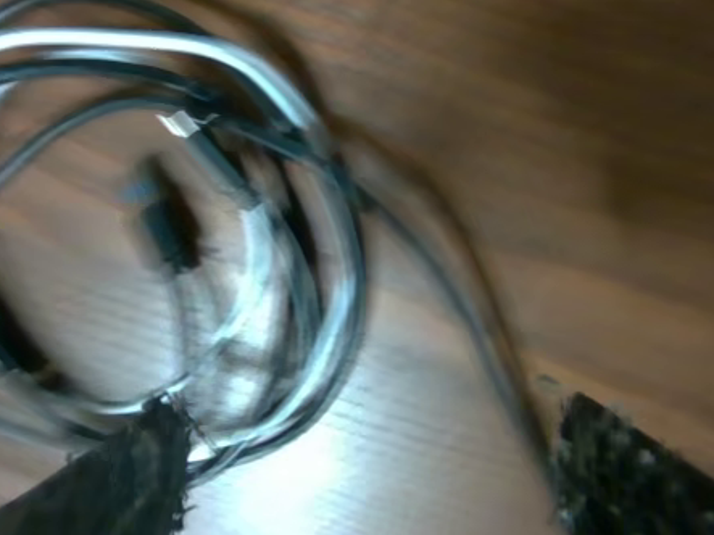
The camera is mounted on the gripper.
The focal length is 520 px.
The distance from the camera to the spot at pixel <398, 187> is 5.8in.
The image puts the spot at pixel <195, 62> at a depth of 5.7in.
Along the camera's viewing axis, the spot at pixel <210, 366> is 6.7in out.
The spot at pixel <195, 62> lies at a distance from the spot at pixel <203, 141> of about 0.9in.
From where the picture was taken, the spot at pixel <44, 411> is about 7.3in away.
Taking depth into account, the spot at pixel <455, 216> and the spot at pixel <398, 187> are 0.7in apart.
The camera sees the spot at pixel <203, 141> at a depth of 5.9in.
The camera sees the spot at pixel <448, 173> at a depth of 5.6in.
